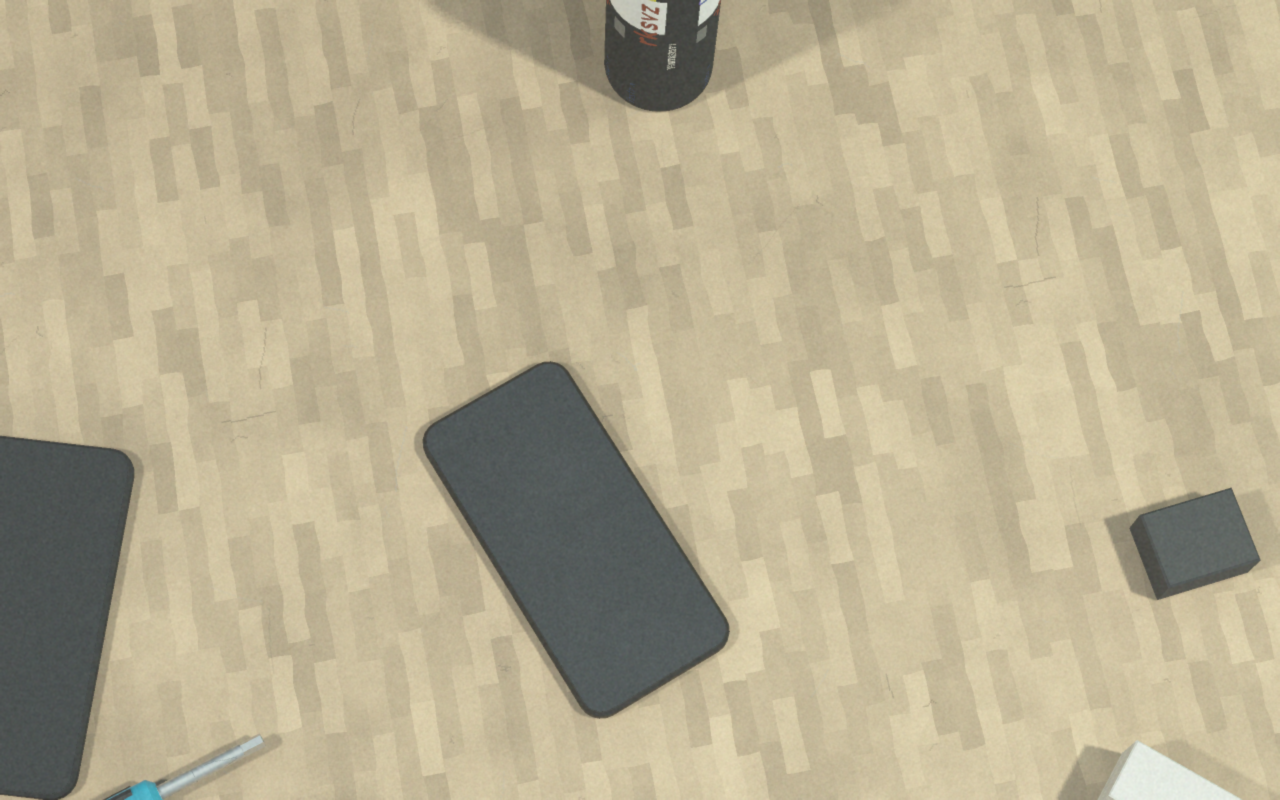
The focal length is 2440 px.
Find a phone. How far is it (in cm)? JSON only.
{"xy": [575, 539], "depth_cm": 110.7}
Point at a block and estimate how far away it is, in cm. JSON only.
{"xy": [1194, 543], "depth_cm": 109.8}
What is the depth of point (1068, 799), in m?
1.084
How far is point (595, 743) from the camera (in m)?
1.086
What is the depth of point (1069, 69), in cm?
119.9
